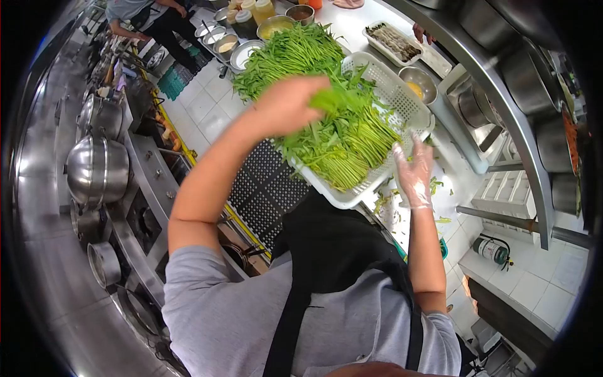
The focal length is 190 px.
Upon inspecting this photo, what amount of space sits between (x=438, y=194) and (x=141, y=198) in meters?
1.447

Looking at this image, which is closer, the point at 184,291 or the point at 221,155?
the point at 184,291

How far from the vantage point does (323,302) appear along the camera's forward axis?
22.7 cm

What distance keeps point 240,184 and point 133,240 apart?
100.7 centimetres

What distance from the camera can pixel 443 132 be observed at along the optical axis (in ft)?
1.909

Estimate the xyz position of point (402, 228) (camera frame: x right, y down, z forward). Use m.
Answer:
(0.361, 0.152, 0.615)

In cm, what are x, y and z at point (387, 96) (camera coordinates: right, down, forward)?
(30.7, -31.8, 58.9)

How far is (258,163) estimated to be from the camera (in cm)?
156.6

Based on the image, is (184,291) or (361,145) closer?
(184,291)

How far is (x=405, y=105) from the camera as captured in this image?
1.806ft

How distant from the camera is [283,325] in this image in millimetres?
181

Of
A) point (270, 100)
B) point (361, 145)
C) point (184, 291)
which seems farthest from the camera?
point (361, 145)

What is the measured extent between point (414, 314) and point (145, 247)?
4.217ft

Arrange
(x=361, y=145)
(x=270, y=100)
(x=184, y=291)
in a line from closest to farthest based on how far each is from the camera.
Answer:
(x=184, y=291)
(x=270, y=100)
(x=361, y=145)

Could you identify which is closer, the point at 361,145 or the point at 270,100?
the point at 270,100

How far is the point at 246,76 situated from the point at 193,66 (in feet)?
6.417

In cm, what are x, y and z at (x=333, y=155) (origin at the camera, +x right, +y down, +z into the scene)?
(9.0, -8.7, 54.8)

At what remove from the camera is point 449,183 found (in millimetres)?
581

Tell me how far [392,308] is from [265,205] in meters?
1.405

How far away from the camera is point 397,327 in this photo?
7.51 inches

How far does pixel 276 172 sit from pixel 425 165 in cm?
125.6

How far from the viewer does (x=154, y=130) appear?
6.358 ft

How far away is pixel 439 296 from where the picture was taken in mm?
296
